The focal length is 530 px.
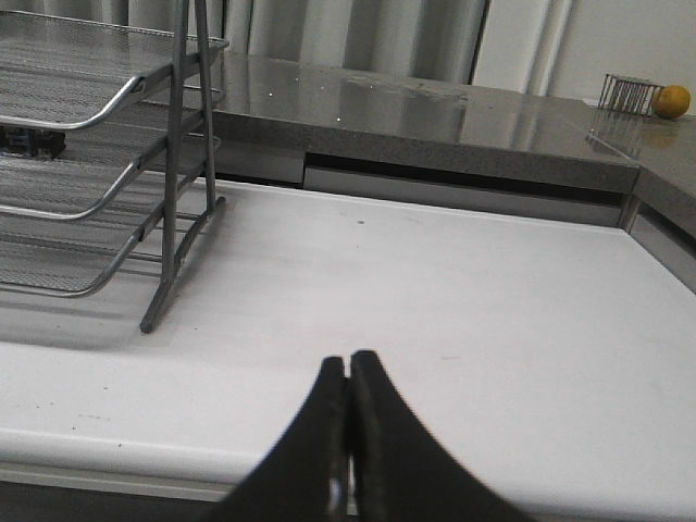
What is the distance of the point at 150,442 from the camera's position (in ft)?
1.086

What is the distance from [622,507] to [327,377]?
0.326 metres

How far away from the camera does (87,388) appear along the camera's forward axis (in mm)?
362

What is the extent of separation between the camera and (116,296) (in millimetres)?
462

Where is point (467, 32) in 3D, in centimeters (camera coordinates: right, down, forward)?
(27.7, -49.0, 122.0)

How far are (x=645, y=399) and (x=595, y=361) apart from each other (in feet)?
0.162

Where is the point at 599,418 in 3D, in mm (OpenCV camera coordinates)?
(190, 126, 402)

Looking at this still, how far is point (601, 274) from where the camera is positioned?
0.630 metres

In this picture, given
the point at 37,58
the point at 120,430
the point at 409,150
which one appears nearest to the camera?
the point at 120,430

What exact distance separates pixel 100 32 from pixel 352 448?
0.699 m

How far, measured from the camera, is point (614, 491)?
0.343 metres

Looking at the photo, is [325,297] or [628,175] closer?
[325,297]

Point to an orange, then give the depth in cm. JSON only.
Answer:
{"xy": [673, 100], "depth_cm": 115.2}

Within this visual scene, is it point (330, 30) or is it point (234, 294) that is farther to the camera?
point (330, 30)

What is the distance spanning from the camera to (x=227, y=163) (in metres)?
0.738

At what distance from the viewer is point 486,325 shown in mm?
497

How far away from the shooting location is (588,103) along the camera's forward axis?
4.026 feet

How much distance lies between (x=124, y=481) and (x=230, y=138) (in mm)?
488
